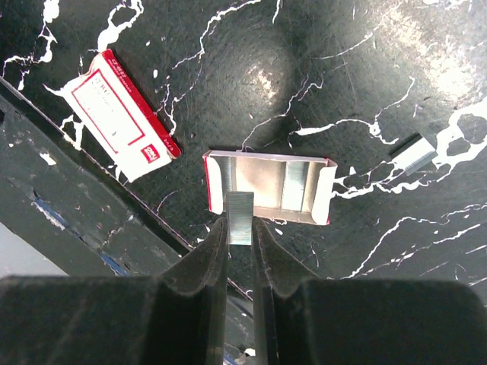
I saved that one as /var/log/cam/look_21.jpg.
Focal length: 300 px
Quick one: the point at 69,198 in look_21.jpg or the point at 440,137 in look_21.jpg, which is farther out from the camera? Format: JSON {"value": "point at 69,198 in look_21.jpg"}
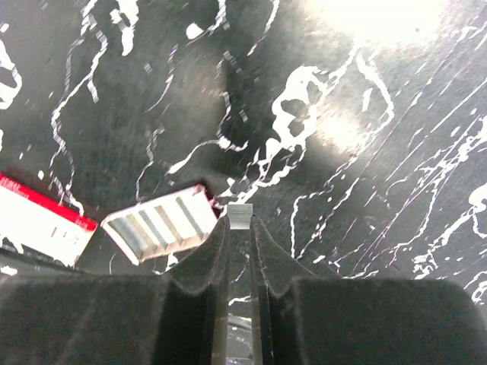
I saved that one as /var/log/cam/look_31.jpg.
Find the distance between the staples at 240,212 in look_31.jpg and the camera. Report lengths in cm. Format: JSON {"value_cm": 14.8}
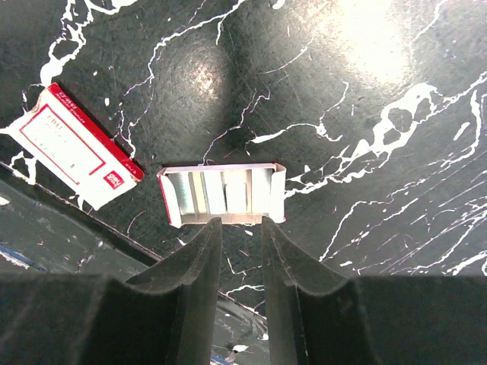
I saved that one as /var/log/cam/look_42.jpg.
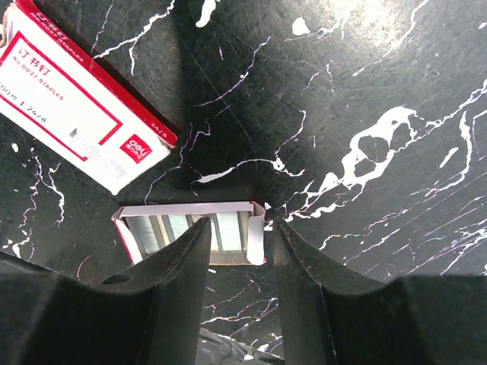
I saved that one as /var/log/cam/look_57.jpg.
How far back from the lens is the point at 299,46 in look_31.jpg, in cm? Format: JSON {"value_cm": 13.9}
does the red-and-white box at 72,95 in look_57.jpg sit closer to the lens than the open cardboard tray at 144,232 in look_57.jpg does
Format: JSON {"value": true}
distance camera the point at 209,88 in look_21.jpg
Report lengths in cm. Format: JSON {"value_cm": 16.1}
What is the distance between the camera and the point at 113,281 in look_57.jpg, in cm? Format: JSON {"value_cm": 7.0}
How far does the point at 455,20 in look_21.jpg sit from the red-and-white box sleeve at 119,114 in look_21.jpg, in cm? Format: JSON {"value_cm": 16.7}
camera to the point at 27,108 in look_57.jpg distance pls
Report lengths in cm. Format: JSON {"value_cm": 11.1}
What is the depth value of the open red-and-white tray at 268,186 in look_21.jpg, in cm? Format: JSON {"value_cm": 18.0}
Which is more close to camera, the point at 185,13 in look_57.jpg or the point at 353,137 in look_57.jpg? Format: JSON {"value": "point at 185,13 in look_57.jpg"}
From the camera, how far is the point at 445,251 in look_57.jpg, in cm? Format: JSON {"value_cm": 17.5}
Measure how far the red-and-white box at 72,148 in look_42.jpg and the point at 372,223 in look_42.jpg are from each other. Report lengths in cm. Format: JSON {"value_cm": 19.2}
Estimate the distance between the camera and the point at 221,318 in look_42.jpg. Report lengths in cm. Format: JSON {"value_cm": 27.0}
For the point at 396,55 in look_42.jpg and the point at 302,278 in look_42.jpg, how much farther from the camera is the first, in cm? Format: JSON {"value_cm": 7.1}
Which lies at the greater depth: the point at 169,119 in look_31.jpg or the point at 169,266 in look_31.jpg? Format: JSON {"value": "point at 169,266 in look_31.jpg"}
